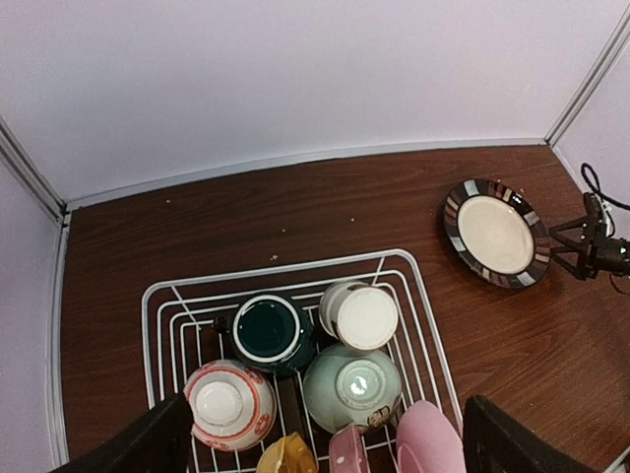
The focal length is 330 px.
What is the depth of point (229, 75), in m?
0.423
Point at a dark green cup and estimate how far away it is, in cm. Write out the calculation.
Pixel: (269, 331)
Edges: (231, 339), (312, 329)
Apparent size = √((312 − 231)² + (339 − 329)²) = 82 px
Physical size ≈ 8.4 cm
Distance = focal length × physical size ÷ apparent size = 330 × 8.4 ÷ 82 = 33.8 cm
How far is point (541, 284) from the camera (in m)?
0.501
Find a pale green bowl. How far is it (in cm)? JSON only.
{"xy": [352, 386], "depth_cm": 32.1}
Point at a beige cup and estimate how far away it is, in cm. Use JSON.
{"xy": [360, 315], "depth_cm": 32.5}
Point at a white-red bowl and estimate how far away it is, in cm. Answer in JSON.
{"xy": [226, 404], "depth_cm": 30.0}
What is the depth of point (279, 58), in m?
0.422
